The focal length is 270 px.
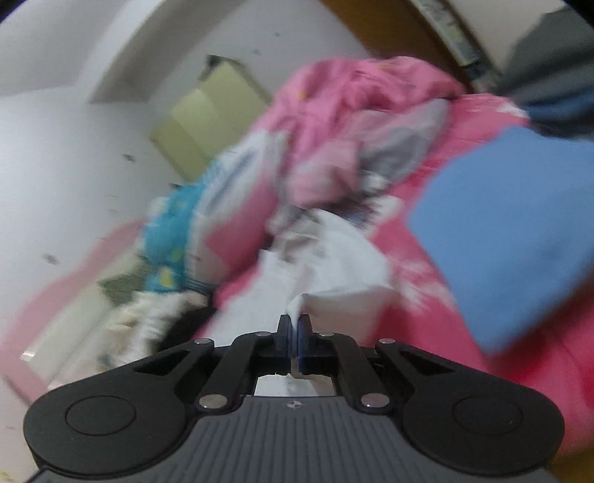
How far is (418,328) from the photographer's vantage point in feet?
0.838

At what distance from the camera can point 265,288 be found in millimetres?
623

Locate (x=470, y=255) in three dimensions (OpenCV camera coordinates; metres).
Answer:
(0.139, -0.001, 0.190)

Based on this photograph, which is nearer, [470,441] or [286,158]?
[470,441]

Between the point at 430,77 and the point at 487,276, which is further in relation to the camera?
the point at 430,77

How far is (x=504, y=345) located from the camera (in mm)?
131

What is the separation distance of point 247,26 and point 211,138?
3.861ft

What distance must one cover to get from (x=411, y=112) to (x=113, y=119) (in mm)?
2438

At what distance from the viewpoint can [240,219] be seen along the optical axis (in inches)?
30.83

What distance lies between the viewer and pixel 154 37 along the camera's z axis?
74.68 inches

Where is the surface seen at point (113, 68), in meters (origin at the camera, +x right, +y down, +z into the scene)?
(-1.516, -1.566, 1.559)

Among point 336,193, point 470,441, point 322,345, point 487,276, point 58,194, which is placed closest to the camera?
point 470,441

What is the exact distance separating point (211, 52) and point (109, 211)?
1.785 m

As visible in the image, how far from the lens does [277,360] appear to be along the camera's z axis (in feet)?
0.291

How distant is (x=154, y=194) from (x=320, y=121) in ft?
5.548

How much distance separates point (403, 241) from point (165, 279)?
853 mm

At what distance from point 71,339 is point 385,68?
67.53 inches

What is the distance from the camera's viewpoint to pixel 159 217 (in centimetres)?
97.6

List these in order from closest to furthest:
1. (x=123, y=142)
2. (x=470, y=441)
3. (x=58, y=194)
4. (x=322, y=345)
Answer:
(x=470, y=441), (x=322, y=345), (x=58, y=194), (x=123, y=142)

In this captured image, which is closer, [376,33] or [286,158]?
[286,158]

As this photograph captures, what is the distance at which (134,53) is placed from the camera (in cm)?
162.7

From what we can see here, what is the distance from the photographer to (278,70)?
2127 mm

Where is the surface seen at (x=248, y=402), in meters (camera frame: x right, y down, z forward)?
(-0.011, 0.034, 0.057)
